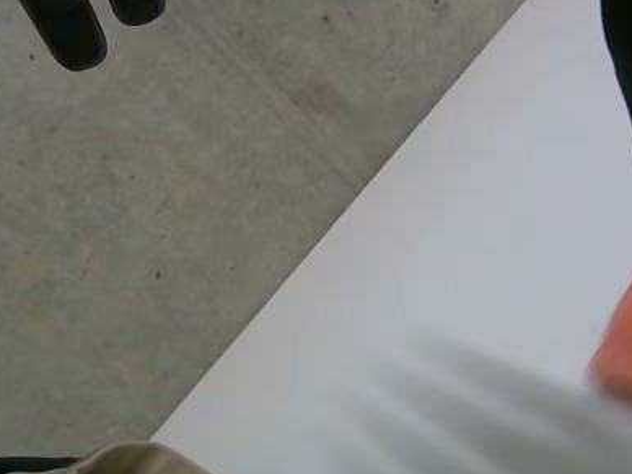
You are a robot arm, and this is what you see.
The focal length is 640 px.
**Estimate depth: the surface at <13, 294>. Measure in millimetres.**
579 millimetres

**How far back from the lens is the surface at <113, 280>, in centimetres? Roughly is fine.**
61 centimetres

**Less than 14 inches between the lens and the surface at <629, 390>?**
yes

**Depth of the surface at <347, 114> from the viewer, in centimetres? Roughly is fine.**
67 centimetres

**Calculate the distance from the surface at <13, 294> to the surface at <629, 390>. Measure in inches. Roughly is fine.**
20 inches

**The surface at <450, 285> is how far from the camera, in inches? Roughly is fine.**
16 inches

